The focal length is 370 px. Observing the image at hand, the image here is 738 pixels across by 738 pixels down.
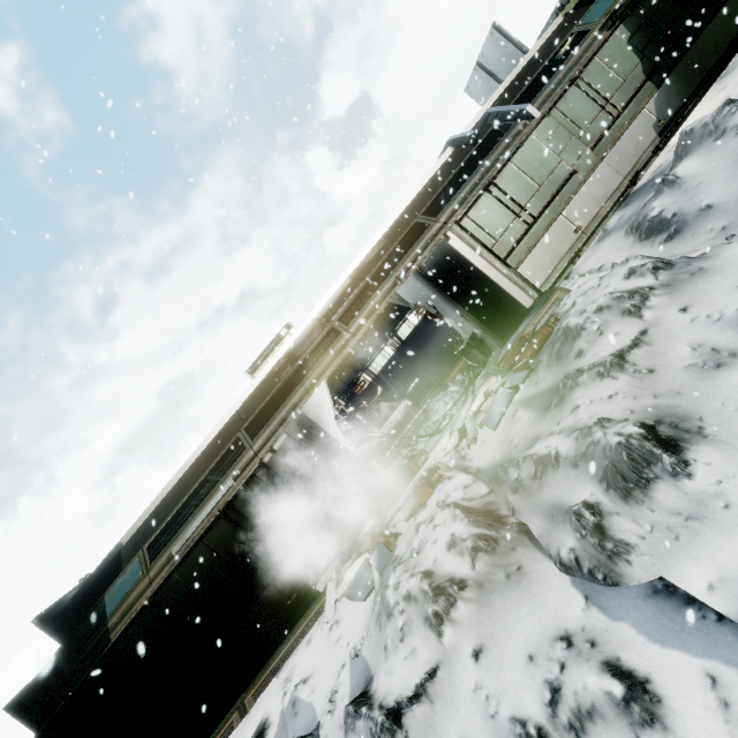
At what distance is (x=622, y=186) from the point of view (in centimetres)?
910

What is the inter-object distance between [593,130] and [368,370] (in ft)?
36.9

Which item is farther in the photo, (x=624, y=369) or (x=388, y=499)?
(x=388, y=499)

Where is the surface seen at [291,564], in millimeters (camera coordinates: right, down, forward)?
(-1701, 4271, 8062)

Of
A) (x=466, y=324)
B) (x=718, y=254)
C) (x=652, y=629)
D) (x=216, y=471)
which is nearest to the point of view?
(x=652, y=629)

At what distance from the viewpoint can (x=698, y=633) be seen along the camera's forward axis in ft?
9.52

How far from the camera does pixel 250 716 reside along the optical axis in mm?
6891

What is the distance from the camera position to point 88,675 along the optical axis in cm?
764

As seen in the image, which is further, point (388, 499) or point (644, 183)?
point (644, 183)

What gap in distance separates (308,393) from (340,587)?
4004 mm

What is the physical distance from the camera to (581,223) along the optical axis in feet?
29.4

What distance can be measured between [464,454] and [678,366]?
359cm

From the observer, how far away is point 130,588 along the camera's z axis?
8.45 meters

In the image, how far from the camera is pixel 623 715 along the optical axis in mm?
2787

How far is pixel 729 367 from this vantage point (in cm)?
400

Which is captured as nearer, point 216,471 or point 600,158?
point 600,158

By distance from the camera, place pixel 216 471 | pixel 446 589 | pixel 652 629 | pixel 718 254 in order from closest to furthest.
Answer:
pixel 652 629 → pixel 446 589 → pixel 718 254 → pixel 216 471

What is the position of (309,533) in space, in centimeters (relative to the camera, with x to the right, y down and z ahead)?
(-131, 361, 812)

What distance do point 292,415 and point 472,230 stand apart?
6.08 m

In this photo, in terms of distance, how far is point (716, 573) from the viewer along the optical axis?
3125mm

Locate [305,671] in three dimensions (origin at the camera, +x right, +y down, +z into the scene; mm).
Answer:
(-1113, 5265, 6418)

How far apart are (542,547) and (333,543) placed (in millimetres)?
5050

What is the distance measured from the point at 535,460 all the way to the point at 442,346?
451 inches
